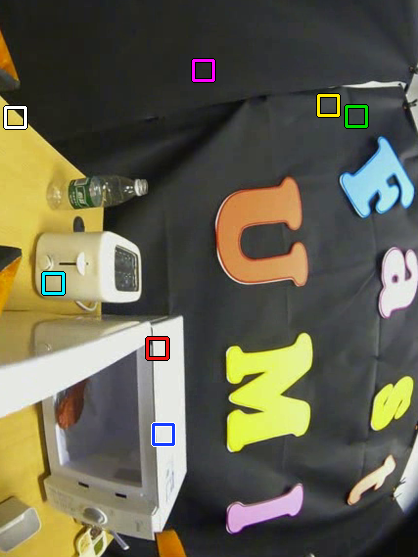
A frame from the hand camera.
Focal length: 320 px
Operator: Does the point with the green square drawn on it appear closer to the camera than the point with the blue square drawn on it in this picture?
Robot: no
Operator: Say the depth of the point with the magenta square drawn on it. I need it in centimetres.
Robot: 67.9 cm
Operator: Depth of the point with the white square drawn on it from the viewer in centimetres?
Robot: 36.6 cm
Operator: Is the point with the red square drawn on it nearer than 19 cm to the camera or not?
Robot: no
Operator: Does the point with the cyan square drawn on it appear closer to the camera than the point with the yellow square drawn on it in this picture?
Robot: yes
